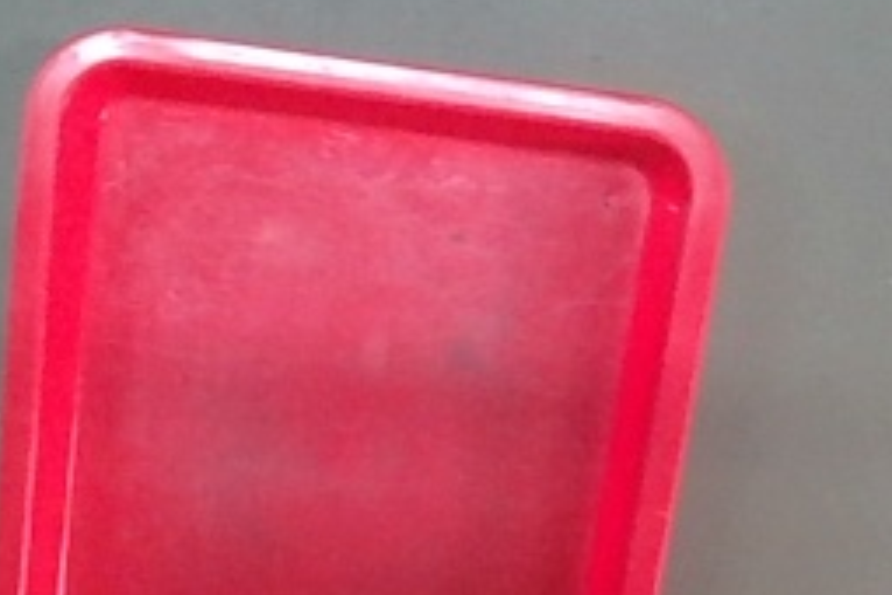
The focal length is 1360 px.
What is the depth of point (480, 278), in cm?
54.2
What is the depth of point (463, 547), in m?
0.565
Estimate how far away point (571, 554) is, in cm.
56.6
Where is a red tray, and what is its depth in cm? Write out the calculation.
Location: (355, 323)
Edges: (6, 428), (665, 516)
Span in the image = sqrt((665 - 6)**2 + (516 - 428)**2) = 665 px
Physical span ~ 26.1 cm
Depth = focal length * physical span / span in the image = 1360 * 26.1 / 665 = 53.4 cm
